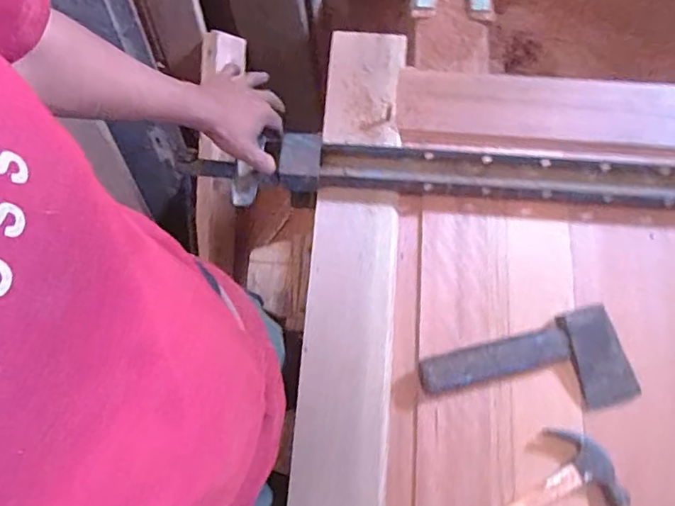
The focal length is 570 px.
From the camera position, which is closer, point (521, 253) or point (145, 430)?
point (145, 430)

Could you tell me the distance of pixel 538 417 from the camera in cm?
67.8

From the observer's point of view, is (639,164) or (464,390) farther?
(639,164)

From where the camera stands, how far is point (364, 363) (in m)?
0.69

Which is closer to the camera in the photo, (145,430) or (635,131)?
(145,430)

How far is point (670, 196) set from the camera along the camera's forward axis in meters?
0.76

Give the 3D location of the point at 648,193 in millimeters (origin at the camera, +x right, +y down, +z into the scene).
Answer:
(421, -81, 765)

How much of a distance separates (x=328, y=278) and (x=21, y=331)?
525mm

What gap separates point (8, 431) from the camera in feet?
0.68

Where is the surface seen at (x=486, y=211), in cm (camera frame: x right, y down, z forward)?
(20.3, -5.6, 77.0)

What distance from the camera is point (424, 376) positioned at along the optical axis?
2.202ft

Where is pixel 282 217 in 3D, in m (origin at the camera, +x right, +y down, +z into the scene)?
(-0.121, -0.077, 1.243)

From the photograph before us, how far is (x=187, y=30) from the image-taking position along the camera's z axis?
1.16 meters

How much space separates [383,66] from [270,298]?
391 millimetres

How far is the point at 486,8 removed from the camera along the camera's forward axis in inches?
41.74

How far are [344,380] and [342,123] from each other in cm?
37.2

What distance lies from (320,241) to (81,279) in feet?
1.66

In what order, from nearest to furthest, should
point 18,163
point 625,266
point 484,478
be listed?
point 18,163 → point 484,478 → point 625,266

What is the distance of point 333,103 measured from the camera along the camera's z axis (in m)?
0.84

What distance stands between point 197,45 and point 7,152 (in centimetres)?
106.9

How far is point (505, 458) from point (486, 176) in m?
0.36

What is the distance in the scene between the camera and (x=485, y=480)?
2.131 feet

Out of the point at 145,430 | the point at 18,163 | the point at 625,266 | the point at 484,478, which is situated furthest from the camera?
the point at 625,266
